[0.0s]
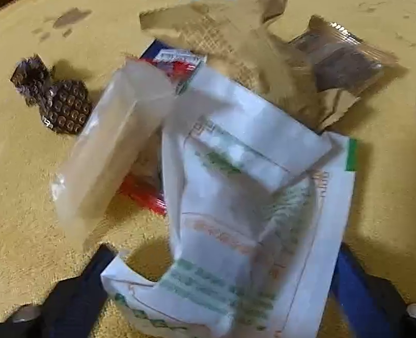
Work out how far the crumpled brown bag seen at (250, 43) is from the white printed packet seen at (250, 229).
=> Between the crumpled brown bag seen at (250, 43) and the white printed packet seen at (250, 229), the distance is 6.8 cm.
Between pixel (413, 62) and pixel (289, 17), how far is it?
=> The distance from pixel (289, 17) to pixel (413, 62) is 10.0 cm.
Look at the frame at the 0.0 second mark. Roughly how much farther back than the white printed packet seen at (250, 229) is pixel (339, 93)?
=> The extra depth of pixel (339, 93) over the white printed packet seen at (250, 229) is 4.2 cm.
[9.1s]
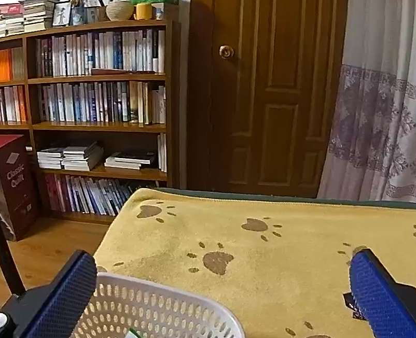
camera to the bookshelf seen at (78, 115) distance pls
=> Relative to the camera, the bookshelf seen at (78, 115) sits at a depth of 161.1 cm.
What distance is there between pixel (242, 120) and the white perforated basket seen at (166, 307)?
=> A string stretched from pixel (242, 120) to the white perforated basket seen at (166, 307) would measure 152.8 cm.
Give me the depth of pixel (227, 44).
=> Looking through the camera, pixel (227, 44) is about 157.5 cm away.
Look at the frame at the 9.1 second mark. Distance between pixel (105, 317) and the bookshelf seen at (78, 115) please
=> The straight-line distance between pixel (105, 317) and the bookshelf seen at (78, 115) is 152.7 cm.
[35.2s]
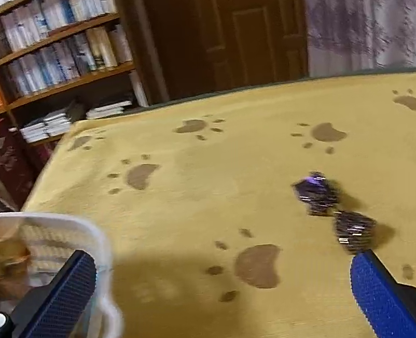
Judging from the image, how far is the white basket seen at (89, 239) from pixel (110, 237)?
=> Taking depth into account, the white basket seen at (89, 239) and pixel (110, 237) are 7.8 cm apart.
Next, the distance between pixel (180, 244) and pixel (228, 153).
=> As the crow flies, pixel (180, 244) to pixel (228, 153) is 13.4 cm.
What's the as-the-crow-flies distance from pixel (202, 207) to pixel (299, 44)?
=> The real-world distance between pixel (202, 207) and pixel (299, 44) is approximately 152.4 cm.
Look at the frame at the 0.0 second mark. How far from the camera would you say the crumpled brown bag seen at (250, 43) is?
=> The distance between the lens and the crumpled brown bag seen at (250, 43) is 11.3 cm.
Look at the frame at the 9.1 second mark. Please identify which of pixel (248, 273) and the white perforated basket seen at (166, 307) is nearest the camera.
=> Of pixel (248, 273) and the white perforated basket seen at (166, 307), the lower depth value goes to the white perforated basket seen at (166, 307).
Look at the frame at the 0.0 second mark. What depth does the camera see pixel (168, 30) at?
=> By my estimate, pixel (168, 30) is 13.4 cm from the camera.
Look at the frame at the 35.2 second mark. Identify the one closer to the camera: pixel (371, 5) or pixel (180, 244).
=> Pixel (371, 5) and pixel (180, 244) differ in depth, and the closer of them is pixel (180, 244).
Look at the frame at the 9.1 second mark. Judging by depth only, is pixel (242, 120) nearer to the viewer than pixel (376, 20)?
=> No.
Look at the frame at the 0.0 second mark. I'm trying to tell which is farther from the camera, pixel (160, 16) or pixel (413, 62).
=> Measured from the camera, the farther of pixel (160, 16) and pixel (413, 62) is pixel (413, 62).
